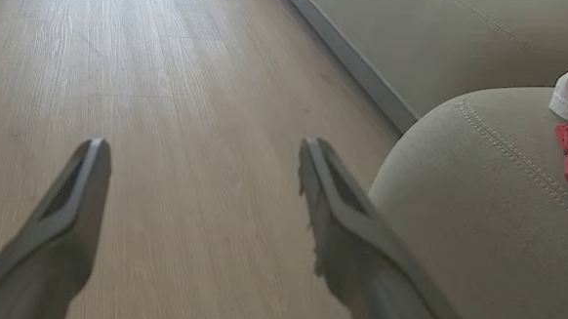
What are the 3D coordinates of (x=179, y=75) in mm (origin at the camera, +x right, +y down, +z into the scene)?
(-247, -196, 1094)

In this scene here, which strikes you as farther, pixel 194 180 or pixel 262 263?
pixel 194 180

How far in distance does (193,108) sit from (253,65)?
0.900 ft

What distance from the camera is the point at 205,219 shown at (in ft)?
2.56

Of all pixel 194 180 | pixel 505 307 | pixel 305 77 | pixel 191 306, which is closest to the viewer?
pixel 505 307

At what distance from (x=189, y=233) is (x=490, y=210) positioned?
0.43 m

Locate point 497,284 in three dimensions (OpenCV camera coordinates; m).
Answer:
(0.196, 0.115, 0.495)

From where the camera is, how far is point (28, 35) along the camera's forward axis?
1.08 meters

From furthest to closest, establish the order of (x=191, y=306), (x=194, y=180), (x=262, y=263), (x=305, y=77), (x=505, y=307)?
1. (x=305, y=77)
2. (x=194, y=180)
3. (x=262, y=263)
4. (x=191, y=306)
5. (x=505, y=307)

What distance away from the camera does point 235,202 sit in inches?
32.52

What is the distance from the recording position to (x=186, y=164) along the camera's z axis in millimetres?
868

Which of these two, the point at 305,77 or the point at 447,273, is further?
the point at 305,77

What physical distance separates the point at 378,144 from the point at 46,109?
0.69m

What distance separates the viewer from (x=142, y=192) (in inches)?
30.93

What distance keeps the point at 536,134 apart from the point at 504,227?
106 millimetres

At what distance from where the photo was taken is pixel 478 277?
0.51 meters

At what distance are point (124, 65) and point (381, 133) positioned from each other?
60.9cm

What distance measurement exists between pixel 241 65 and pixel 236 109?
204mm

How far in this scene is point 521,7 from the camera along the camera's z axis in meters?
0.87

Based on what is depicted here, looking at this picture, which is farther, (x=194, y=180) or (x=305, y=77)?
(x=305, y=77)

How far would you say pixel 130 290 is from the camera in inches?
25.49

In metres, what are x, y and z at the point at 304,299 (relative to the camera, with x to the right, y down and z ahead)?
(0.024, 0.196, 0.716)

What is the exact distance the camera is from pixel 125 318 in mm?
616
